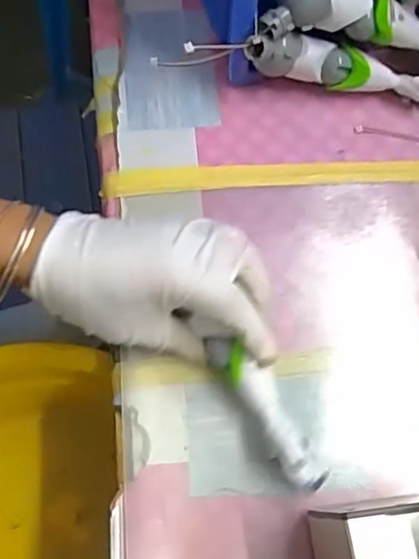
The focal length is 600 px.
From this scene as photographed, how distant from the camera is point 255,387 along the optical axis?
351 millimetres

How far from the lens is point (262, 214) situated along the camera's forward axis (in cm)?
42.1

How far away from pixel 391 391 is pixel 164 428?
14.4 centimetres

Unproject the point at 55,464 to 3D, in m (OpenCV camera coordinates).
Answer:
(-0.123, 0.147, 0.475)

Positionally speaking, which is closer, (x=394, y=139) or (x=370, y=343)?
(x=370, y=343)

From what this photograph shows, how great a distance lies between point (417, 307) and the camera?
1.312 feet

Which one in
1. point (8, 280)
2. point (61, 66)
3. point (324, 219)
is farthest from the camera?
point (61, 66)

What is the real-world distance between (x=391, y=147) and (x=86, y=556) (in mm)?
387

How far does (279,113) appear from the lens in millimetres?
448

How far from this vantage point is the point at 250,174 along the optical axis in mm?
428

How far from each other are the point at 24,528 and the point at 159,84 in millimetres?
359

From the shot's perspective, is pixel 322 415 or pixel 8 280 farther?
pixel 322 415

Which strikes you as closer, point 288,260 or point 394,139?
point 288,260

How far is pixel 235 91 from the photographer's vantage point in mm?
451

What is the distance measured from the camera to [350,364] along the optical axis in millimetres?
388

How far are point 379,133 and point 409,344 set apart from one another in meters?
0.162

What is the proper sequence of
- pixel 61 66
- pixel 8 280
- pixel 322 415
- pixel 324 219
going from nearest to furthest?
pixel 8 280
pixel 322 415
pixel 324 219
pixel 61 66

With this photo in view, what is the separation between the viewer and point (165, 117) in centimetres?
43.9

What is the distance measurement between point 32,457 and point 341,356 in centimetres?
26.0

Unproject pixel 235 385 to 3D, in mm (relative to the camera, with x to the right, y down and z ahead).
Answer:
(15, 62, 355)

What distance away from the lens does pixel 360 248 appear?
16.20 inches

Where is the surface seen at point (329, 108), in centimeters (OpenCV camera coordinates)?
(9.0, -12.8, 45.0)

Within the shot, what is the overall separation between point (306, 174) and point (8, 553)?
1.208 feet
